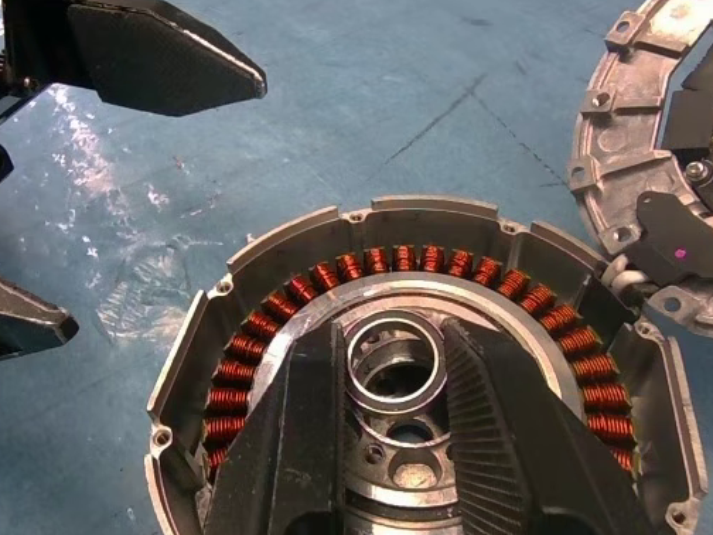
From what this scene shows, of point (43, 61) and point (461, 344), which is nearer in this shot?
point (461, 344)

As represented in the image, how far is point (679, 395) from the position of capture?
92 mm

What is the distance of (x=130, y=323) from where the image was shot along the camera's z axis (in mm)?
158

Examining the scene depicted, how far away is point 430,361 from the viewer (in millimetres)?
103

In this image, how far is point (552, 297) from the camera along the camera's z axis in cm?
11.4

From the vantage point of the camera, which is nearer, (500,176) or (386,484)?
(386,484)

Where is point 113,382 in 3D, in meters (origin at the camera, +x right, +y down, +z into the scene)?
(-0.065, 0.031, 0.145)

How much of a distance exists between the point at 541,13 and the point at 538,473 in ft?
0.80

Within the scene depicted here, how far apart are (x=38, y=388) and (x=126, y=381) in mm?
24

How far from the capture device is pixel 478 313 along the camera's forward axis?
112mm

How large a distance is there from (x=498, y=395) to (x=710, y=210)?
0.07 m

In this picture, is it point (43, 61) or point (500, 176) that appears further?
point (500, 176)

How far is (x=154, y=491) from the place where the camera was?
89mm

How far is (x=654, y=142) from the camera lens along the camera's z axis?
0.375ft

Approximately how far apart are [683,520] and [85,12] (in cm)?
15.9

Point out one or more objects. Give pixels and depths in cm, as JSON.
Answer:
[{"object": "spoked rotor", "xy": [395, 368], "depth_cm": 10.5}]

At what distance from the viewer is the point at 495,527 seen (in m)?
0.07

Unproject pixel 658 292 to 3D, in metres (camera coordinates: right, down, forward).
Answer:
(0.054, 0.005, 0.103)
